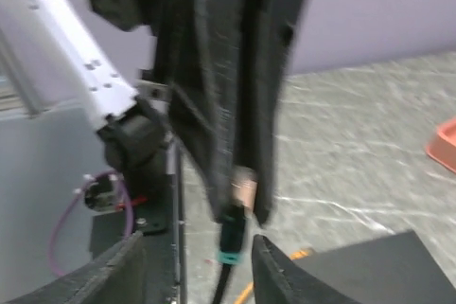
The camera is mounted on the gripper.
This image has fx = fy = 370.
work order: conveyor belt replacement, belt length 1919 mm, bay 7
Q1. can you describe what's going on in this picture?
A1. a black robot gripper reaches down from the top, around a thin dark item with a teal band. behind it there's a grey mottled surface, a white and black arm-like part on the left with a purple cable, and a bit of something reddish-orange at the right edge. two dark finger tips also poke in from the bottom.

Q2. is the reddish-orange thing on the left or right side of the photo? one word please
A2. right

Q3. how far forward along the approach axis is the spot at (241, 190) relative to the finger tips
Tell me briefly.
A3. 0.02m forward.

Q4. lateral offset of the spot at (241, 190) from the end effector's fingertips. Tell me briefly.
A4. Best guess: 0.02m to the right.

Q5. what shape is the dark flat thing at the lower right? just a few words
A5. flat and rectangular

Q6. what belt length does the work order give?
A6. the belt length is listed as 1919 mm.

